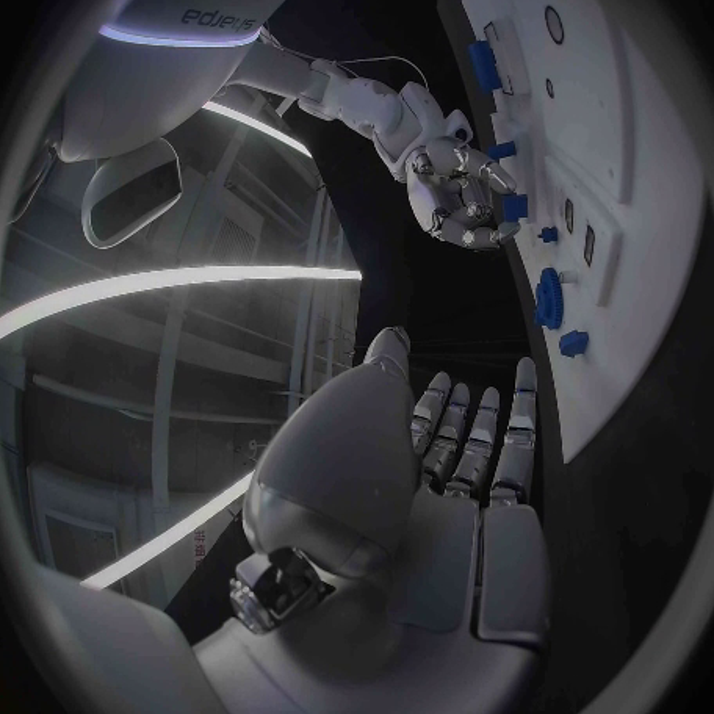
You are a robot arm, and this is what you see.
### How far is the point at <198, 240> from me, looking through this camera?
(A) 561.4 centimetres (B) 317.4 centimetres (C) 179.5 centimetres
C

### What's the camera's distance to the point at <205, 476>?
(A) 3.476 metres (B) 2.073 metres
B

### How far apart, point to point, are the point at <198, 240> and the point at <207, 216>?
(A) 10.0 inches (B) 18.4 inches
A

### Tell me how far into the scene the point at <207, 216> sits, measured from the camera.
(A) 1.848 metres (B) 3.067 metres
A

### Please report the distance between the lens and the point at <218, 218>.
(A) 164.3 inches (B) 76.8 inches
B

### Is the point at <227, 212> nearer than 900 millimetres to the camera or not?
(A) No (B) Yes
A

